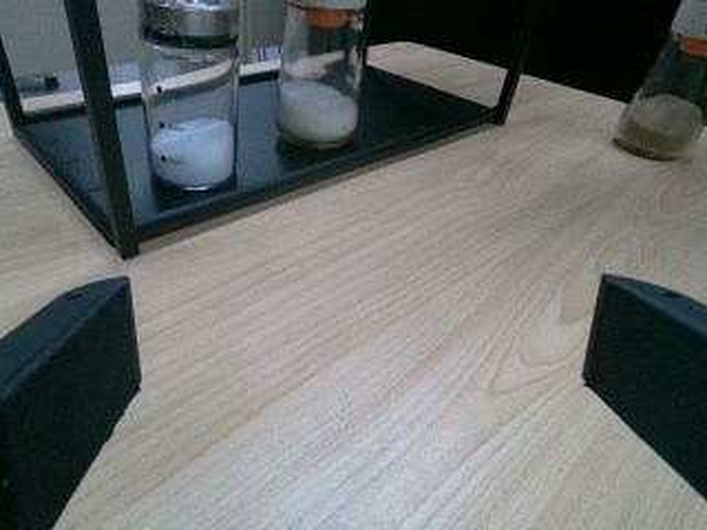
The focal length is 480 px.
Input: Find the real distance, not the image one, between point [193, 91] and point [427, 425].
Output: Point [193, 91] and point [427, 425] are 21.5 centimeters apart.
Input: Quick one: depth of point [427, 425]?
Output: The camera sees point [427, 425] at a depth of 19.3 centimeters.
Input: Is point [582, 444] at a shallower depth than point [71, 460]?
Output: No.
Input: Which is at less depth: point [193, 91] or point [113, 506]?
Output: Between point [193, 91] and point [113, 506], the one more in the foreground is point [113, 506].
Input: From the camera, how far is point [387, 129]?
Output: From the lens, point [387, 129] is about 42.4 centimeters away.
